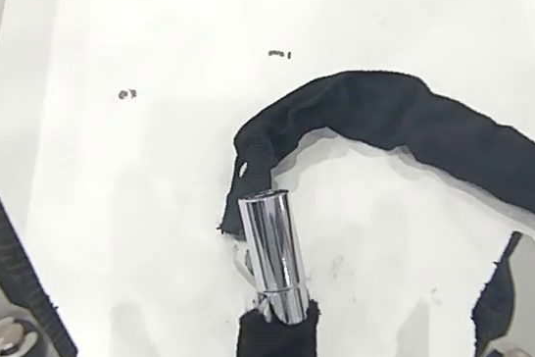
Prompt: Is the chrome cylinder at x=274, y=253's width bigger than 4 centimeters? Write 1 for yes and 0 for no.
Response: 0

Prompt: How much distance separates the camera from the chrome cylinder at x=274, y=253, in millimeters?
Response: 163

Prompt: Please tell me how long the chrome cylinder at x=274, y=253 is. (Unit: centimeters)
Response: 4.6

